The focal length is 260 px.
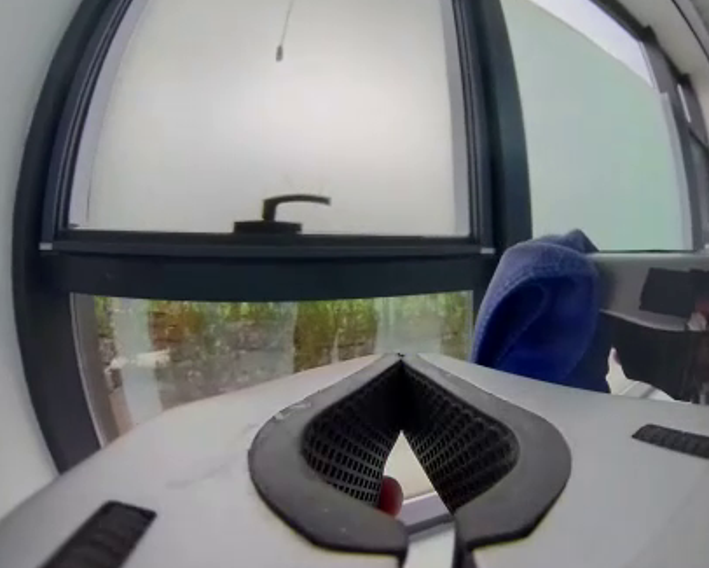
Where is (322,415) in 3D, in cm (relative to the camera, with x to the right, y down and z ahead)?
(-1.0, 3.7, 7.5)

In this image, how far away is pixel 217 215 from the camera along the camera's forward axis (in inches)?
17.00

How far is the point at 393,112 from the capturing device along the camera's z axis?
1.470ft

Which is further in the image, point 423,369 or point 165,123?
point 165,123

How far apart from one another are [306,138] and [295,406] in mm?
468

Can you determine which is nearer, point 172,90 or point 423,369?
point 423,369

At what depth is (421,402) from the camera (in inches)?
3.85

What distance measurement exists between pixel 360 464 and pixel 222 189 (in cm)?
46.3

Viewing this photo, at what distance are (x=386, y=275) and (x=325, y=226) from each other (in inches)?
5.45

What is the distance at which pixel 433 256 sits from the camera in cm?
46.0

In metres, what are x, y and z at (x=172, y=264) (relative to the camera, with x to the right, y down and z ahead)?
(-0.291, -0.019, 0.392)

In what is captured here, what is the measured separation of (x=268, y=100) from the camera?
407mm

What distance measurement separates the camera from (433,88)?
450 mm

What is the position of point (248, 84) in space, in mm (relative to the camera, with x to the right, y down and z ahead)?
(-214, -358, 396)

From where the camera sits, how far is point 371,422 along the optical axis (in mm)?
96

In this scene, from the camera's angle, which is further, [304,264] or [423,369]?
[304,264]

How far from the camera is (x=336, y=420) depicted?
80mm

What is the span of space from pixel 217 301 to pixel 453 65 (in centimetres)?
67.6

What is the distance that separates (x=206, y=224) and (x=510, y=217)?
0.56 m

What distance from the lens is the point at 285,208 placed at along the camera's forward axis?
0.45 meters

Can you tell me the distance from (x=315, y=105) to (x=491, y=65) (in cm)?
39.5
